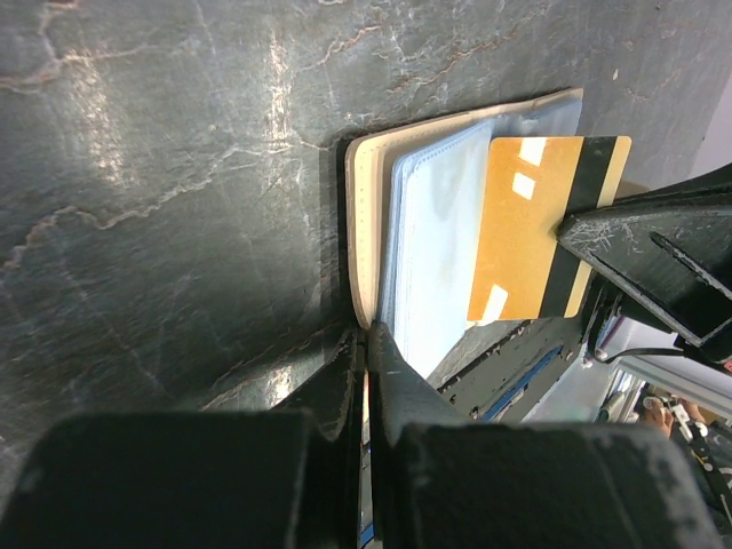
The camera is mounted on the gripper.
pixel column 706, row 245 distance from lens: 18.0 cm
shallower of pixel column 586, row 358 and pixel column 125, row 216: pixel column 125, row 216
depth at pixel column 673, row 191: 18.3 cm
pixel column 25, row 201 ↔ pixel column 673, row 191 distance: 21.2 cm
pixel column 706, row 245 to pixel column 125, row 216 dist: 20.6 cm
